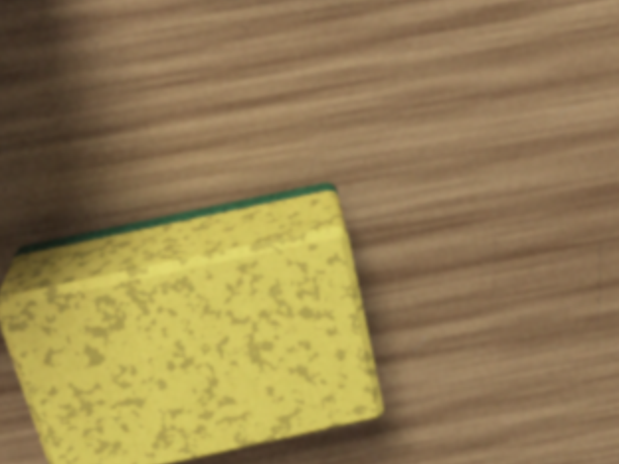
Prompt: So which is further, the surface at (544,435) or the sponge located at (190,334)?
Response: surface at (544,435)

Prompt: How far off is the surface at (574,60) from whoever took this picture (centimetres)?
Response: 31.2

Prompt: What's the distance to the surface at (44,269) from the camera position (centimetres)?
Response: 30.4

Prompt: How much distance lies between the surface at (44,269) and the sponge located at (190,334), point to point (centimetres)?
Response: 4.2

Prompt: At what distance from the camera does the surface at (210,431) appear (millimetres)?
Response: 310

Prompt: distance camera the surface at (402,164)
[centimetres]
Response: 32.1

